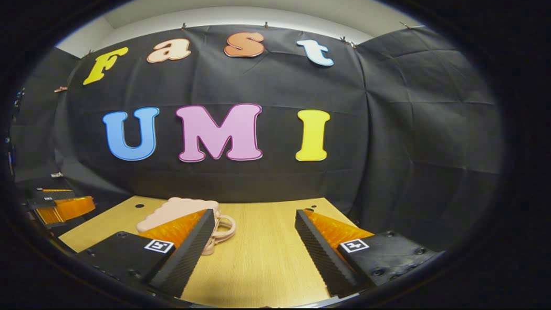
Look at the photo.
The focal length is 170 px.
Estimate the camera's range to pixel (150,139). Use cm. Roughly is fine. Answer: 61
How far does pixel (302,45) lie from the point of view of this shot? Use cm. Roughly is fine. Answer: 74
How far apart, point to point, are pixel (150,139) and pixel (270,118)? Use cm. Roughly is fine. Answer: 58
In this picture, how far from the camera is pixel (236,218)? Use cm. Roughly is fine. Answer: 68
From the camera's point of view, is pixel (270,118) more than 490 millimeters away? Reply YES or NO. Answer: YES.
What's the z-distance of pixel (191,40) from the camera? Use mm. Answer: 577
